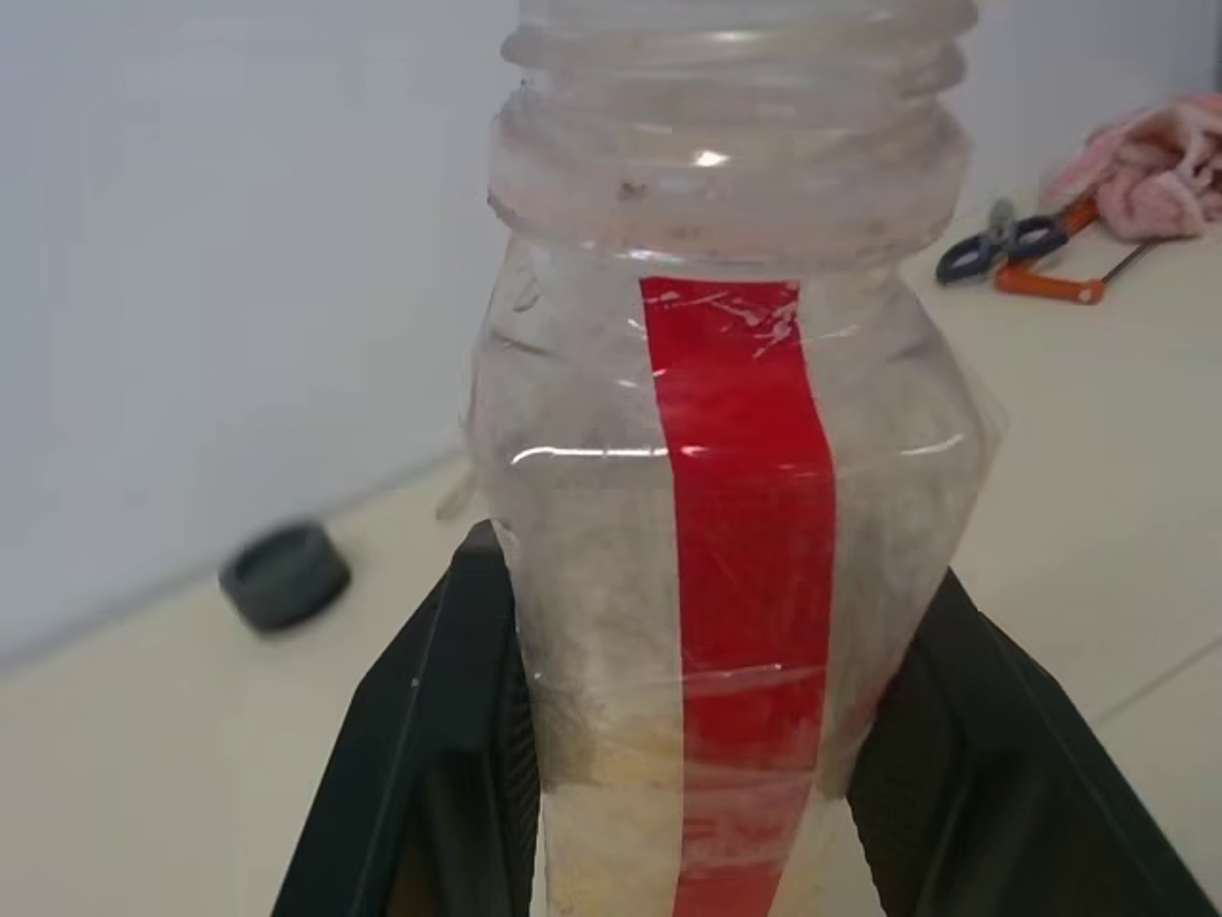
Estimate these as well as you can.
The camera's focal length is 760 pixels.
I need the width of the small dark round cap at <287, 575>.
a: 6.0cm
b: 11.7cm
a
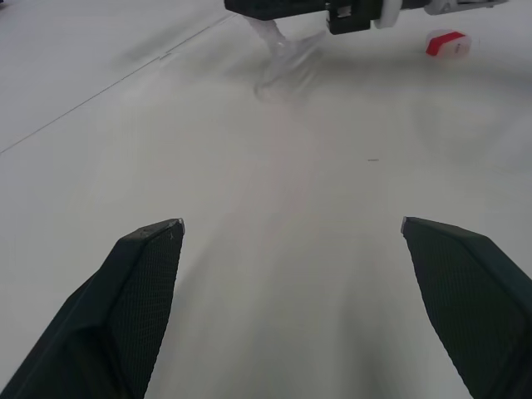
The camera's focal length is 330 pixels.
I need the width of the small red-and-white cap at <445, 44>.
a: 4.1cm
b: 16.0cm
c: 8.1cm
a
